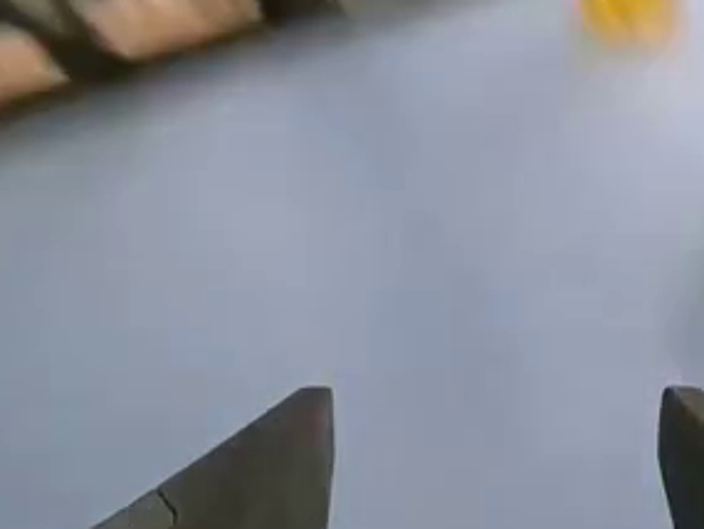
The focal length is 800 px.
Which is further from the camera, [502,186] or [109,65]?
[109,65]

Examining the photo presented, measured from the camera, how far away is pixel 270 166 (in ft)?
1.791

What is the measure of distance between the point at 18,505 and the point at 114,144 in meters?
0.335

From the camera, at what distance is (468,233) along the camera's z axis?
43.7cm

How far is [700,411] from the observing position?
0.092m

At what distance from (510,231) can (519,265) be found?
0.031m

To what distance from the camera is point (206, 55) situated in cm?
65.5

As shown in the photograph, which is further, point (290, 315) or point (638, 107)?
point (638, 107)

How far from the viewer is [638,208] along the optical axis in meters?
0.417

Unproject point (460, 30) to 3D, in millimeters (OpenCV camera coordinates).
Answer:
(91, -191, 657)

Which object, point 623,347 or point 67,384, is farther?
point 67,384

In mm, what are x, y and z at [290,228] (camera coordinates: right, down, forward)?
(-34, -21, 480)

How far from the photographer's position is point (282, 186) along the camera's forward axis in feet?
1.709

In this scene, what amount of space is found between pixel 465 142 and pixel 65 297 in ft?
0.843

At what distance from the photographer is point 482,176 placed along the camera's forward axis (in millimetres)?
475

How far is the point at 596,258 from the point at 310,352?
150mm

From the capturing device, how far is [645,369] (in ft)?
1.085

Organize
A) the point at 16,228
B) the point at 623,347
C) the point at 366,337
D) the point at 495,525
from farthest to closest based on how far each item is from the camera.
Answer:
the point at 16,228, the point at 366,337, the point at 623,347, the point at 495,525

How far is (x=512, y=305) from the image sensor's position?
383 millimetres

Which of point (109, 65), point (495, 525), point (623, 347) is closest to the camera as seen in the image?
point (495, 525)

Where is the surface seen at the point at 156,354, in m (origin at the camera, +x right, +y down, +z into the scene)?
(-0.097, 0.046, 0.418)

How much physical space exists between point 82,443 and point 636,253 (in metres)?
0.280

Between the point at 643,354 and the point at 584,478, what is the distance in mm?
70
